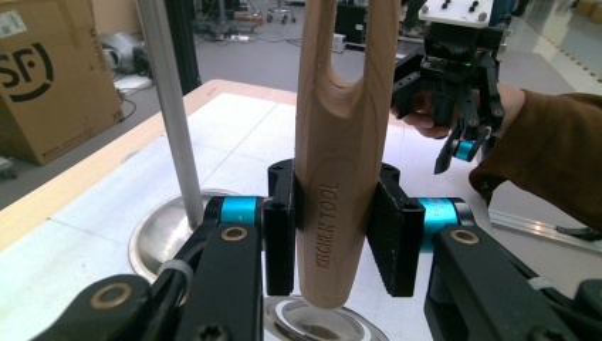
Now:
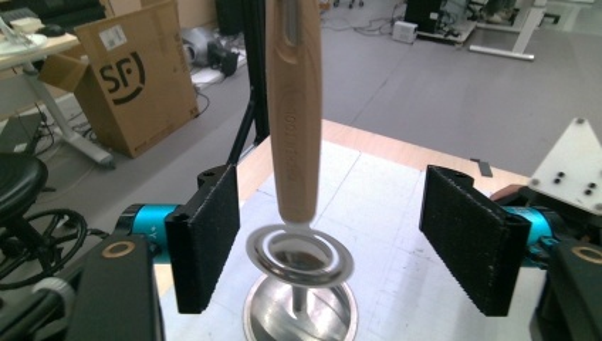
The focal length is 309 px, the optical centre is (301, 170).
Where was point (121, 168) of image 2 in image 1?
[25, 176]
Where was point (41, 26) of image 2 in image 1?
out of view
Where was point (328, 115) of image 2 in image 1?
hidden
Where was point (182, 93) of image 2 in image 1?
[102, 94]
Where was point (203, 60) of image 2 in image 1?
[129, 66]
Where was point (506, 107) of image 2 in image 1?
hidden
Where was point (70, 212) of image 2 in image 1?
out of view
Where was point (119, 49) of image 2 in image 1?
[17, 37]
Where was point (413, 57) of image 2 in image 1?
[343, 64]
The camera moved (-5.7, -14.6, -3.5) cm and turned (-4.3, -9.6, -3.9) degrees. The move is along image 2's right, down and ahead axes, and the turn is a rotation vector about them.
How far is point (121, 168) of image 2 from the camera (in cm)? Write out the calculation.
In image 1: (25, 176)
Lens distortion: small
Without the rotation = (25, 176) rotated by (4.3, 9.6, 3.9) degrees = (107, 138)
Shift in y = 138 - 168 = -30 px
Pixels from centre = 138 - 170 = -32 px
Depth = (focal length × move down - pixels from centre × move ahead) / shift = (309 × (-14.6) - (-32) × (-3.5)) / (-30) = (-4511.4 - 112) / (-30) = -4623.4 / (-30) = 154.1 cm
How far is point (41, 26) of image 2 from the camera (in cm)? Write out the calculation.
In image 1: out of view, so can't triangulate
Depth by eye ≈ 122.0 cm
